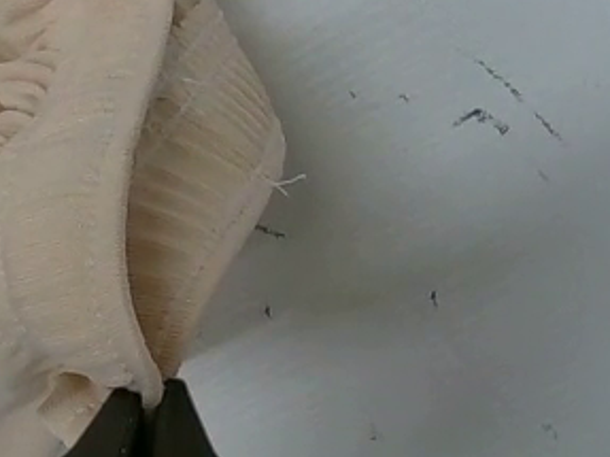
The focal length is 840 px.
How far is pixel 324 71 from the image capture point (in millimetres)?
242

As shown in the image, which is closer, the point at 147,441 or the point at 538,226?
the point at 147,441

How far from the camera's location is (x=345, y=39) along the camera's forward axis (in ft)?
0.789

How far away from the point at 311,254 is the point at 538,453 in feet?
0.332

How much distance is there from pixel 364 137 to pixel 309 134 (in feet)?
0.052

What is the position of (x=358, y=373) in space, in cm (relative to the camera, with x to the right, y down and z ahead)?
(1.7, 4.6, 26.8)

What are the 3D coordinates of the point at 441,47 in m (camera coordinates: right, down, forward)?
(0.037, -0.049, 0.242)

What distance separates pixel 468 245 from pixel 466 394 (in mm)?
49

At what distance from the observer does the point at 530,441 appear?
27.6 cm

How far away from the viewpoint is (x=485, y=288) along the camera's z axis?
26.1cm

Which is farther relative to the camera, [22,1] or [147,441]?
[22,1]

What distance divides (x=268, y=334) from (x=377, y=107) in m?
0.077

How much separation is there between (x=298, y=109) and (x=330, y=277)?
5.2 cm

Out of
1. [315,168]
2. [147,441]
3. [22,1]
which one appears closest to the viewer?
[147,441]

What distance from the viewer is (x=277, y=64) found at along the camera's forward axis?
0.241 meters

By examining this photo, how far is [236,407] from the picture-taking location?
27.0 centimetres

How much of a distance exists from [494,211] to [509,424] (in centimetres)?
7.1

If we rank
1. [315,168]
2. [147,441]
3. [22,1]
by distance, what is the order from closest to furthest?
1. [147,441]
2. [22,1]
3. [315,168]

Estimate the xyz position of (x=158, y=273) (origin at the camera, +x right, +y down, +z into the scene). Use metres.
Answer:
(-0.031, 0.009, 0.171)

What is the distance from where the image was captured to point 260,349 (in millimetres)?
265

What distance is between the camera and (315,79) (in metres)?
0.243

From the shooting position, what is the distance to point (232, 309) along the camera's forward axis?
0.856 ft
